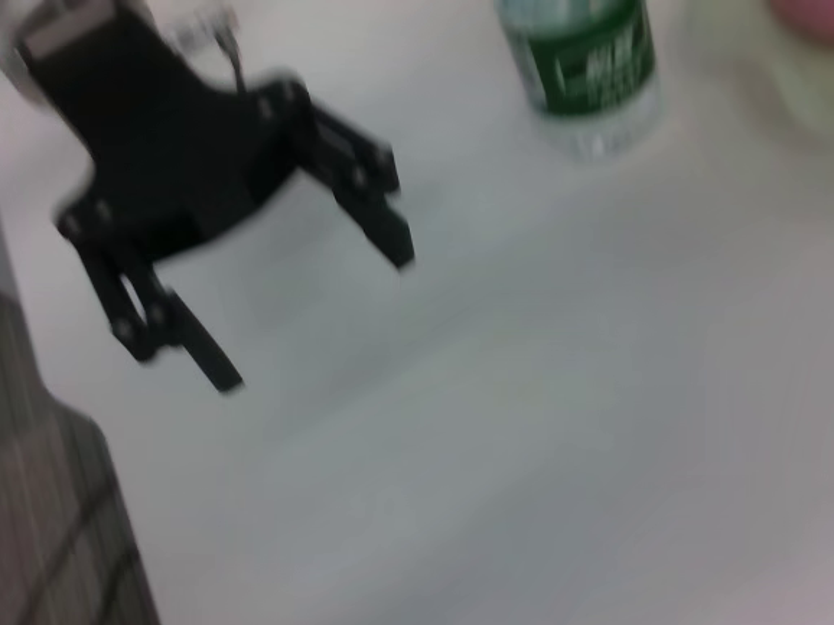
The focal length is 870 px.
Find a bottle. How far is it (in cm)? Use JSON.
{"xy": [582, 51], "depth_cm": 35.0}
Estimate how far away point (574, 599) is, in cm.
30.8
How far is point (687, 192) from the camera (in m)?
0.367
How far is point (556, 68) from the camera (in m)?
0.360
